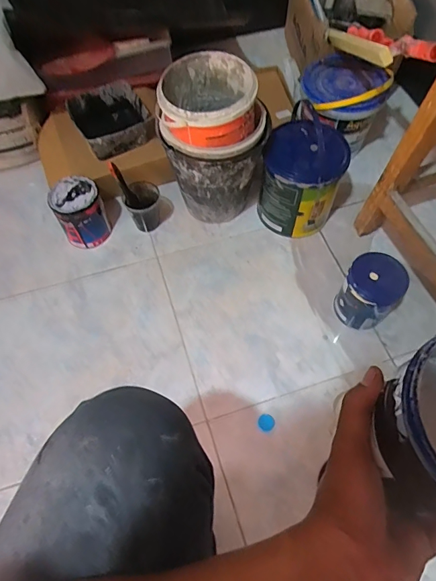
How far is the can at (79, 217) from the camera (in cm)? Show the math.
Edges: (64, 178), (98, 246)
Physical span across the line of sight ≈ 17.4 cm
Span in pixels = √((98 - 64)² + (246 - 178)²) = 76 px
Focal length ≈ 410 px
Distance from the camera = focal length · physical span / span in pixels = 410 · 17.4 / 76 = 93.9 cm
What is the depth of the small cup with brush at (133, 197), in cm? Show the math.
Edges: (113, 162), (142, 232)
Physical span across the line of sight ≈ 17.3 cm
Span in pixels = √((142 - 113)² + (232 - 162)²) = 76 px
Distance from the camera = focal length · physical span / span in pixels = 410 · 17.3 / 76 = 93.3 cm
